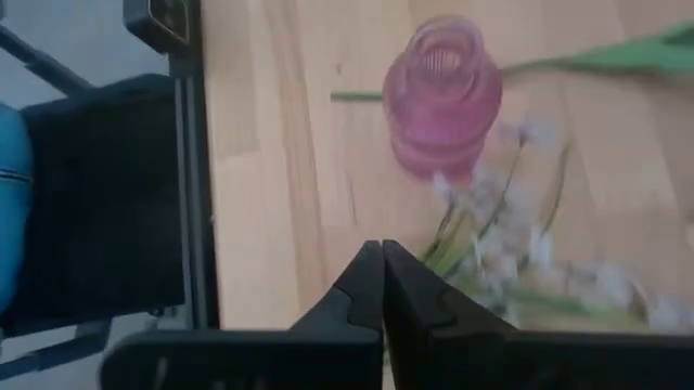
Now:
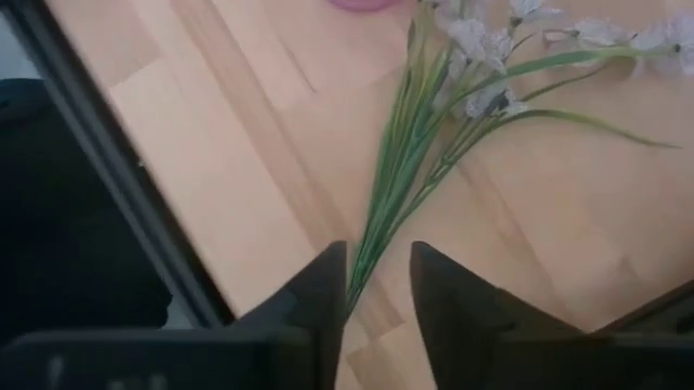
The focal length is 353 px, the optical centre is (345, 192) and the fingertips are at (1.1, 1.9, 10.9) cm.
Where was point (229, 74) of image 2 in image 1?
[299, 183]
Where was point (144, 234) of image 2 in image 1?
[189, 277]
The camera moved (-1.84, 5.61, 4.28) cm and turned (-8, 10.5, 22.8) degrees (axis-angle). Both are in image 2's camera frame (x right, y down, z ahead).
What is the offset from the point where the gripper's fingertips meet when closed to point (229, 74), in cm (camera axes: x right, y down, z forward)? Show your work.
In image 1: (299, 183)
Lens distortion: small
With the camera's turn undone = (299, 183) rotated by (8, -10.5, -22.8) degrees = (222, 166)
Shift in y = 166 - 74 = 92 px
Pixels from centre = 166 - 192 = -26 px
Depth = (focal length * move down - pixels from centre * move ahead) / shift = (353 * 5.61 - (-26) * 4.28) / 92 = (1980.33 - (-111.28)) / 92 = 2091.61 / 92 = 22.7 cm
Right of the camera = (x - centre x) * depth / focal length = (229 - 345) * 22.7 / 353 = -7.5 cm
Down from the camera = (y - centre y) * depth / focal length = (74 - 192) * 22.7 / 353 = -7.6 cm
From the fingertips = (right, down, depth) - fingertips = (-7.5, -7.6, 22.7) - (1.1, 1.9, 10.9) = (-8.6, -9.5, 11.8) cm
Between the fingers? no
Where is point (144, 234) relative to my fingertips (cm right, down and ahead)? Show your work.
In image 1: (189, 277)
Lens distortion: small
With the camera's turn undone = (189, 277) rotated by (8, -10.5, -22.8) degrees = (153, 302)
Shift in y = 302 - 234 = 68 px
Pixels from centre = 302 - 192 = 110 px
Depth = (focal length * move down - pixels from centre * move ahead) / shift = (353 * 5.61 - 110 * 4.28) / 68 = (1980.33 - 470.8) / 68 = 1509.53 / 68 = 22.2 cm
Right of the camera = (x - centre x) * depth / focal length = (144 - 345) * 22.2 / 353 = -12.6 cm
Down from the camera = (y - centre y) * depth / focal length = (234 - 192) * 22.2 / 353 = 2.6 cm
From the fingertips = (right, down, depth) - fingertips = (-12.6, 2.6, 22.2) - (1.1, 1.9, 10.9) = (-13.7, 0.7, 11.3) cm
Between the fingers? no
